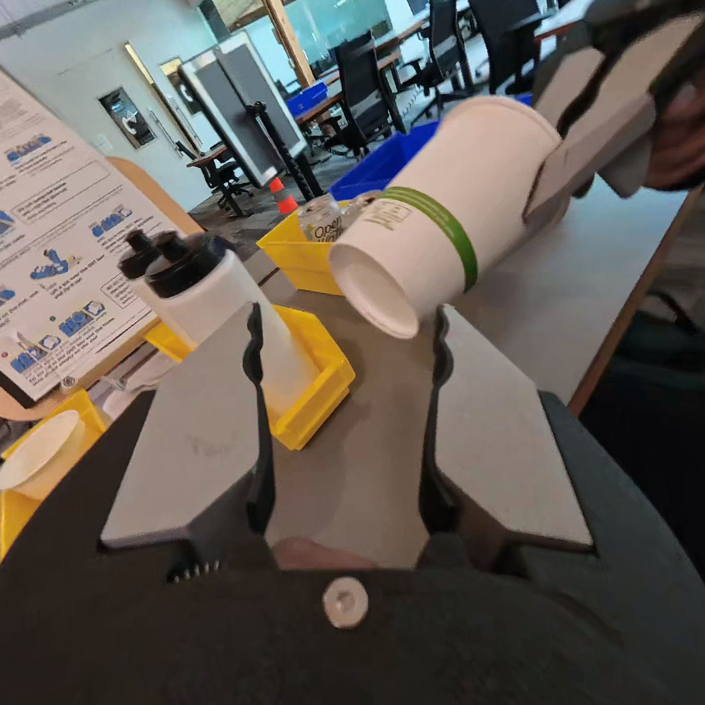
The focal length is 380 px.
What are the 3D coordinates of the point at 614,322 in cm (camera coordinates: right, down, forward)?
(22.5, -2.7, 32.5)

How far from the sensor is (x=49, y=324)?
0.472 m

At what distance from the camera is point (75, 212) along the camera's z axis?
1.647 ft

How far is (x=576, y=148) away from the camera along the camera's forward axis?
168mm

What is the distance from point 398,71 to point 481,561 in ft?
17.548

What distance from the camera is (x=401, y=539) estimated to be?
0.910ft

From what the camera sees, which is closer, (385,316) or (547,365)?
(385,316)

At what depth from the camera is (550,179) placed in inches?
6.86

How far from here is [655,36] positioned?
16.4 centimetres

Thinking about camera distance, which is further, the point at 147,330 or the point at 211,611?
the point at 147,330

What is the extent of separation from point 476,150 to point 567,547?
0.174 meters

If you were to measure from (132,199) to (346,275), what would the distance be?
0.485m

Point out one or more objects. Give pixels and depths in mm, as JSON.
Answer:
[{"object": "yellow bin", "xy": [318, 395], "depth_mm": 360}, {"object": "cup", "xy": [435, 225], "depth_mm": 169}, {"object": "blue bin", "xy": [382, 166], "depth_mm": 693}]

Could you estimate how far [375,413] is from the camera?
0.372 m

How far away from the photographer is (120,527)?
0.207 ft

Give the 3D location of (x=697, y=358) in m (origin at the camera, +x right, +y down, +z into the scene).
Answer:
(0.845, 0.012, 0.933)
